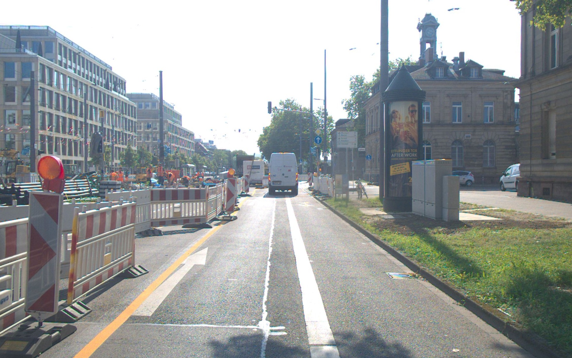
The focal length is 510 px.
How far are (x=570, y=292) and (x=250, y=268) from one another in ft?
14.9

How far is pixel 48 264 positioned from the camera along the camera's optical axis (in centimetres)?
454

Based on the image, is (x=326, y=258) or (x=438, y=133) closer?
(x=326, y=258)

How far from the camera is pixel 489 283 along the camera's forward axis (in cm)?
635

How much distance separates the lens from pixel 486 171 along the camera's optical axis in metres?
52.2

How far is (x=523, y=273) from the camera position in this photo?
6.66 meters

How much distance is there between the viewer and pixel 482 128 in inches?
2053

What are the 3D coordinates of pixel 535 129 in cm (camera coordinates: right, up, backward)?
(1189, 226, -2396)

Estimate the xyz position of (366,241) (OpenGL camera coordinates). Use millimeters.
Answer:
(1816, -1332, -11411)

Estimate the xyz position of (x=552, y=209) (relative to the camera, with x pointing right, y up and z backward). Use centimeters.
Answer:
(844, -93, -1592)

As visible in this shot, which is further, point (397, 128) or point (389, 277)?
point (397, 128)

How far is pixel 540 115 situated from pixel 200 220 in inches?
693

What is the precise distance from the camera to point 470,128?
5261 cm

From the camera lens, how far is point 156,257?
8.85 m

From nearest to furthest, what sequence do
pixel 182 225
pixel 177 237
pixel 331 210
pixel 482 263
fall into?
pixel 482 263 → pixel 177 237 → pixel 182 225 → pixel 331 210

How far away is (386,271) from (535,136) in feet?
62.8

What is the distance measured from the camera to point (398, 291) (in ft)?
21.9

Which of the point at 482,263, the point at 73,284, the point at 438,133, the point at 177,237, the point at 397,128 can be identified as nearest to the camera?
the point at 73,284

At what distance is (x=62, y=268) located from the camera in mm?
4603

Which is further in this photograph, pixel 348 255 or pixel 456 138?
pixel 456 138

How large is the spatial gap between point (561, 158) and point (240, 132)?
3521 centimetres

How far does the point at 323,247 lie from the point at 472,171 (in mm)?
40360

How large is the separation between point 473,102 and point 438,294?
50.1 metres
